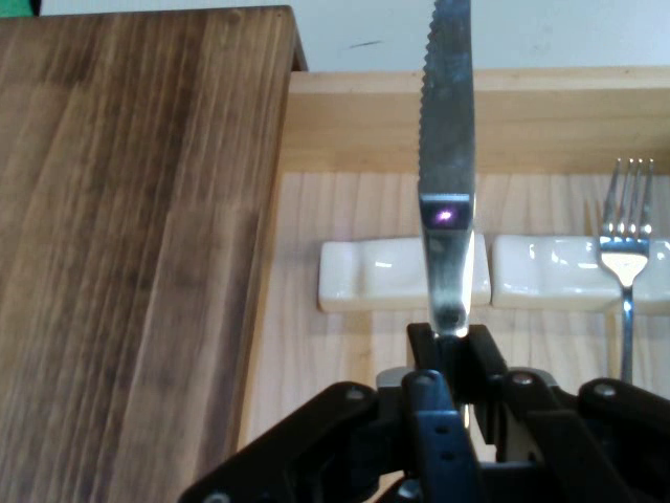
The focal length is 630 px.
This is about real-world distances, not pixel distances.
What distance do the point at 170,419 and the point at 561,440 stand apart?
21.4cm

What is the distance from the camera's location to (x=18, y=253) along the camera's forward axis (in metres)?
0.328

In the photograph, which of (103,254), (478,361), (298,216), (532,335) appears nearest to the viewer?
(478,361)

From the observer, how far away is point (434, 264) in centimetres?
16.2

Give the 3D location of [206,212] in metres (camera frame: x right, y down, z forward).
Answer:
(-0.065, -0.020, 0.321)

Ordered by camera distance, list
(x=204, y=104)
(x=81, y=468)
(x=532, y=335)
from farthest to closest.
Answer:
1. (x=532, y=335)
2. (x=204, y=104)
3. (x=81, y=468)

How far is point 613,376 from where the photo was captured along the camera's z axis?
368 mm

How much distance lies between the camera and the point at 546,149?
15.63 inches

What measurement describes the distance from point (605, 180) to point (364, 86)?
174 millimetres

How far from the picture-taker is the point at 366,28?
1.727ft

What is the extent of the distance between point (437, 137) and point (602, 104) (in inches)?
9.61

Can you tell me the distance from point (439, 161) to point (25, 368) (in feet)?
0.794

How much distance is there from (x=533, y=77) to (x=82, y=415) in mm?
287

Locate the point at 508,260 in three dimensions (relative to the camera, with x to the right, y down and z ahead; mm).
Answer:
(104, 6, 384)

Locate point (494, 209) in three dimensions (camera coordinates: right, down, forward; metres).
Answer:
(0.105, -0.028, 0.419)

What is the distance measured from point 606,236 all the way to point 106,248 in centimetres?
28.0

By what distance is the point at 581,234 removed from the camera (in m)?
0.404

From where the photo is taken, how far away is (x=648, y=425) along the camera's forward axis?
0.400 ft

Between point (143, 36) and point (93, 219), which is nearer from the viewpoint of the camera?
point (93, 219)

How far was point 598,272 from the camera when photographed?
37.2 cm

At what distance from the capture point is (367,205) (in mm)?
433

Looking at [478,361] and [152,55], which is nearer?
[478,361]

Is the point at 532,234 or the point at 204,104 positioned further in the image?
the point at 532,234
